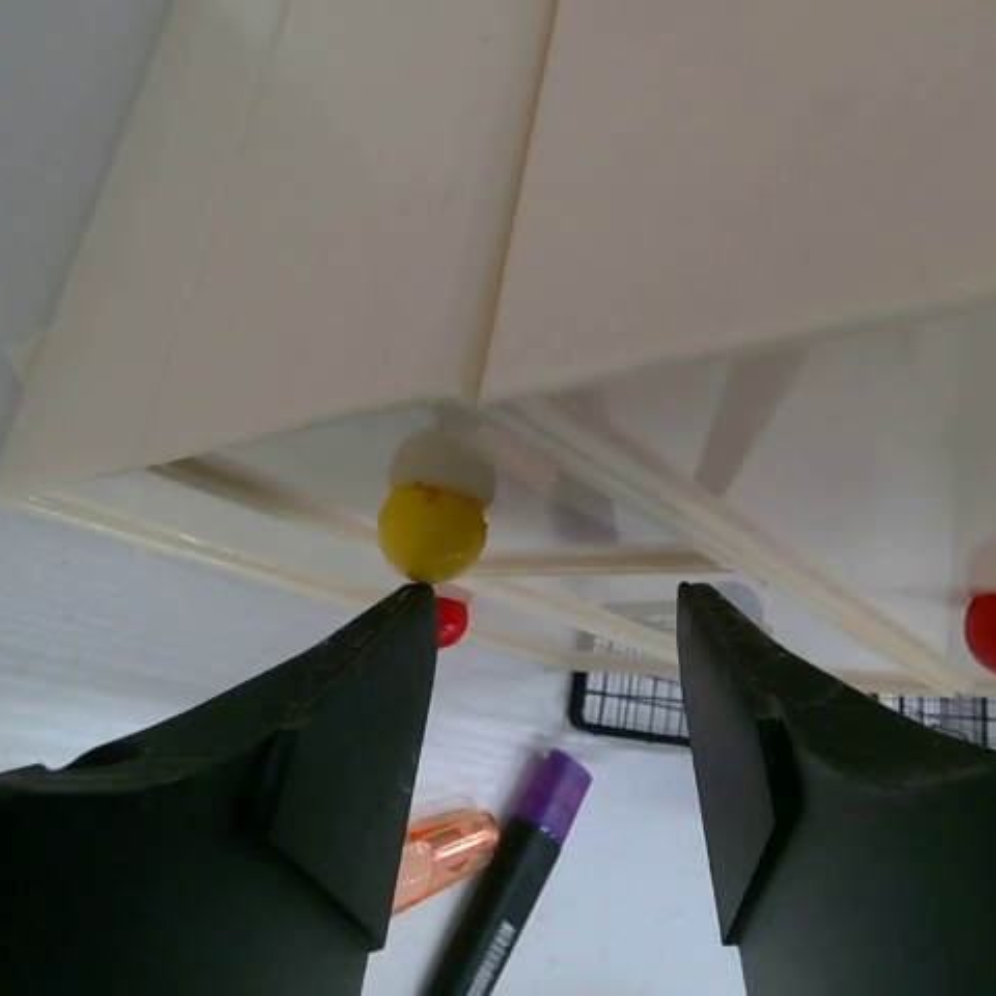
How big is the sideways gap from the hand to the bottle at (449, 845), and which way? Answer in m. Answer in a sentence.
Measured sideways from the fingers, the position of the bottle at (449, 845) is 0.041m to the left.
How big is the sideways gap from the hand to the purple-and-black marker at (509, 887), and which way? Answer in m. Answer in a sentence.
Measured sideways from the fingers, the position of the purple-and-black marker at (509, 887) is 0.022m to the left.
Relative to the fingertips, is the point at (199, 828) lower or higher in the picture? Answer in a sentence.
In the picture, the point at (199, 828) appears lower than the fingertips.
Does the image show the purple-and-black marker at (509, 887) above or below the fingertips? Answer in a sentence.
The purple-and-black marker at (509, 887) appears below the fingertips in the image.
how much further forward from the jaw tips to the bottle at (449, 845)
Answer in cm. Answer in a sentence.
For the fingertips to be even with the bottle at (449, 845), the arm must advance 0.6cm.
